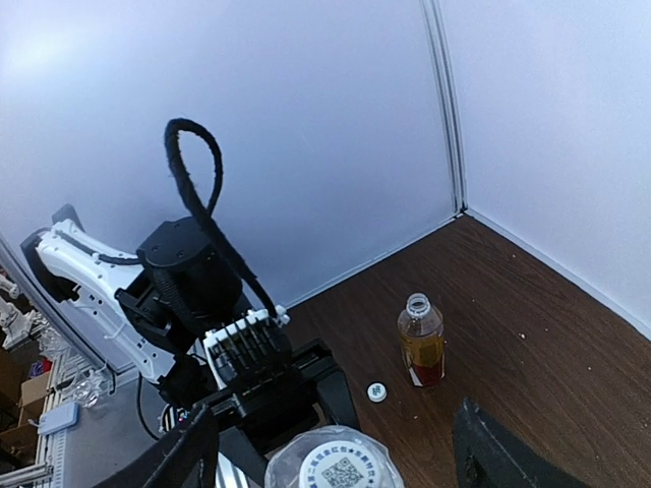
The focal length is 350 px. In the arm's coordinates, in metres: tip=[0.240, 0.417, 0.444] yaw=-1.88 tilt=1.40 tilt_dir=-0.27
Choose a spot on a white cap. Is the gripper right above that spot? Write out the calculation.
White cap: pixel (336, 462)
Going straight down, the gripper lands at: (356, 457)
Offset right in the picture ≈ -0.007 m
Offset up in the picture ≈ -0.001 m
Picture right, in the arm's axes = (cos(yaw), sin(yaw)) = (cos(-1.88), sin(-1.88)) = (-0.304, -0.953)
Picture up, in the arm's axes = (-sin(yaw), cos(yaw)) = (0.953, -0.304)
Move = offset right × picture right + offset up × picture up = -0.007 × (-0.304, -0.953) + (-0.001) × (0.953, -0.304) = (0.001, 0.007) m
Goal = tip + move = (0.240, 0.417) + (0.001, 0.007) = (0.241, 0.424) m
Distance to move = √(0.001² + 0.007²) = 0.007 m
Lined up (within 0.02 m)? 0.007 < 0.02, so yes
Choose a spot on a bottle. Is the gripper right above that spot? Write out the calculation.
Bottle: pixel (421, 319)
Going straight down, the gripper lands at: (356, 457)
Offset right in the picture ≈ 0.055 m
Offset up in the picture ≈ 0.263 m
Picture right, in the arm's axes = (cos(yaw), sin(yaw)) = (cos(-1.88), sin(-1.88)) = (-0.304, -0.953)
Picture up, in the arm's axes = (-sin(yaw), cos(yaw)) = (0.953, -0.304)
Move = offset right × picture right + offset up × picture up = 0.055 × (-0.304, -0.953) + 0.263 × (0.953, -0.304) = (0.234, -0.132) m
Goal = tip + move = (0.240, 0.417) + (0.234, -0.132) = (0.474, 0.285) m
Distance to move = √(0.234² + (-0.132)²) = 0.269 m
Lined up (within 0.02 m)? 0.269 ≥ 0.02, so no
